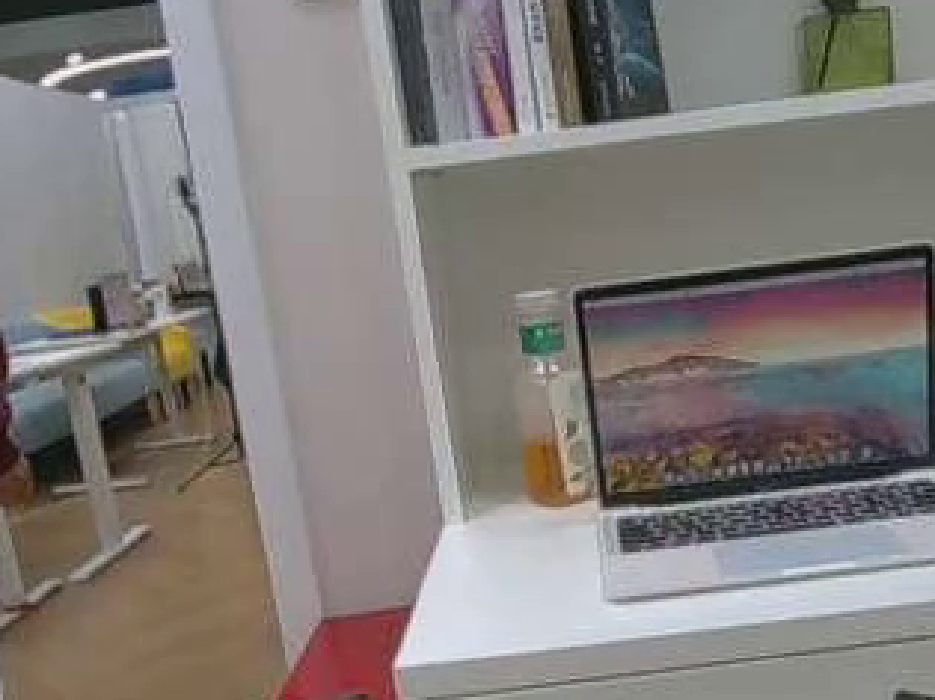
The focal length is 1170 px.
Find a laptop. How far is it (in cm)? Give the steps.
Location: (764, 404)
Endpoints: (594, 445), (933, 403)
Size in pixels = sqrt((933 - 594)^2 + (445 - 403)^2) = 342 px
Actual size ≈ 29.4 cm
Depth = focal length * actual size / size in pixels = 1170 * 29.4 / 342 = 100.6 cm
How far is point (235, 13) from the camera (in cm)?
124.1
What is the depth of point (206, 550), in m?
4.081
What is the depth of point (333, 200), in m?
1.286
